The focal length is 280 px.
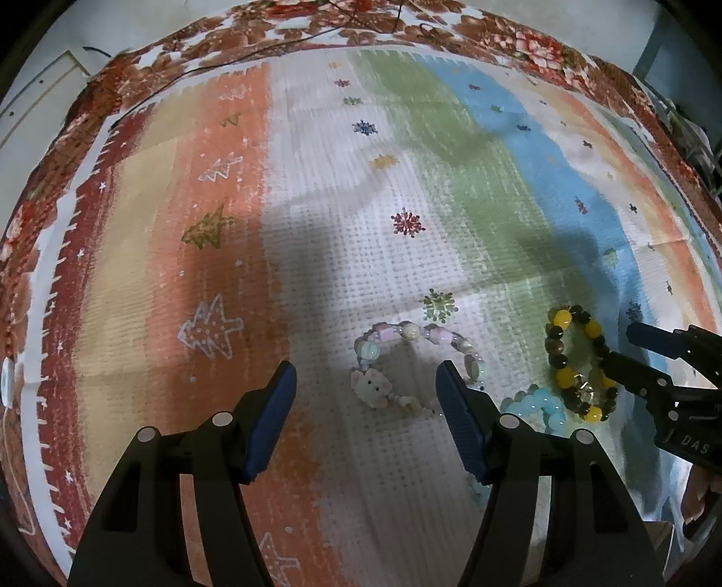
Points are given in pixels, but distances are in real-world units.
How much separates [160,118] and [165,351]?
12.62 inches

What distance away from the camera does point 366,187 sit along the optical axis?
0.611 ft

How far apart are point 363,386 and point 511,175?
21.8cm

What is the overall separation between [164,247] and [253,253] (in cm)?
7.5

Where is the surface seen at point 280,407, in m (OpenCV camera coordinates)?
(-0.032, 0.041, 0.095)

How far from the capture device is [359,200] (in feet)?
0.593

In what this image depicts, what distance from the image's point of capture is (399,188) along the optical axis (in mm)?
189

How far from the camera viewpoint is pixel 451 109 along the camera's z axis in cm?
24.7

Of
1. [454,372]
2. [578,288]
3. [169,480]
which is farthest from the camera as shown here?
[578,288]

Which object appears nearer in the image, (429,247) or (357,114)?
(429,247)

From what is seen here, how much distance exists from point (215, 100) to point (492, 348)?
0.383 metres

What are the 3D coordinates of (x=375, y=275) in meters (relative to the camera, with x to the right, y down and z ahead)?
(0.006, -0.013, 0.160)

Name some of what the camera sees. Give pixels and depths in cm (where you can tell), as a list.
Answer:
- pink bracelet [418,366]
- striped cloth [316,190]: 18.2 cm

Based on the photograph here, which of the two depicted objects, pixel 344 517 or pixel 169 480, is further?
pixel 344 517

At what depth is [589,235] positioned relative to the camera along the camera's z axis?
0.626ft

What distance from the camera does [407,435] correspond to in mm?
127

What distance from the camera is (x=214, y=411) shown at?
0.402 feet

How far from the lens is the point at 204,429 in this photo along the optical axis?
6.7 centimetres
